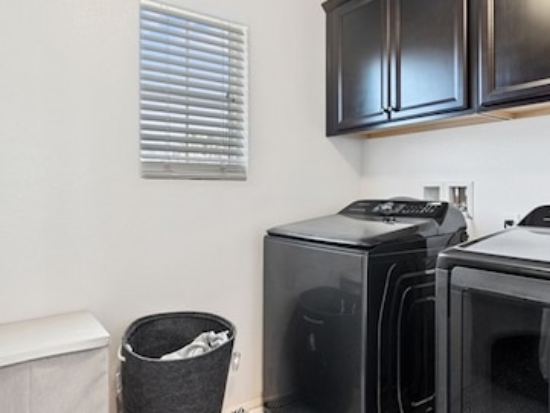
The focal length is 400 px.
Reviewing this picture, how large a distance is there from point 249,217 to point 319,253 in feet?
1.73

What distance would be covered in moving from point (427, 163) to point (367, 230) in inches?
30.1

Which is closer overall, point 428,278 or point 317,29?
point 428,278

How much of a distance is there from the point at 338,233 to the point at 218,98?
0.94 meters

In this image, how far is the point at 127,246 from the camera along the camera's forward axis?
1791 millimetres

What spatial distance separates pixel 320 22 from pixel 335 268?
1556 millimetres

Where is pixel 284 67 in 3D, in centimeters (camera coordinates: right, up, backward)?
(5, 79, -227)

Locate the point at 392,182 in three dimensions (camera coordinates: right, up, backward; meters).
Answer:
(0.70, 0.15, -2.46)

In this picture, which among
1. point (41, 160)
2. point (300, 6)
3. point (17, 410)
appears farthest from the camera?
point (300, 6)

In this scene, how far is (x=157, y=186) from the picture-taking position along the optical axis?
1.87 m

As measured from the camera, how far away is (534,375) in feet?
3.59

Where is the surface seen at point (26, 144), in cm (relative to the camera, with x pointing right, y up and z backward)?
(-100, 25, -154)

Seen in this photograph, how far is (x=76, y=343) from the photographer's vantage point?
4.32ft

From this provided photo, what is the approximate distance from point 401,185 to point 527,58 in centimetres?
97

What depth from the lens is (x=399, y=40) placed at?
2.00 meters

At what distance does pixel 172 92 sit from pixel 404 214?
129 centimetres

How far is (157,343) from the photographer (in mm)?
1817

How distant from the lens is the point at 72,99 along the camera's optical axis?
1640 mm

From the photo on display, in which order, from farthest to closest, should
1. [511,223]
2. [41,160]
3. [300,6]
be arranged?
[300,6]
[511,223]
[41,160]

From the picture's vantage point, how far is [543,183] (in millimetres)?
1851

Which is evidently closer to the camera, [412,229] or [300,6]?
[412,229]

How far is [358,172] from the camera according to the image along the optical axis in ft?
8.66

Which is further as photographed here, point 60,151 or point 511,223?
point 511,223
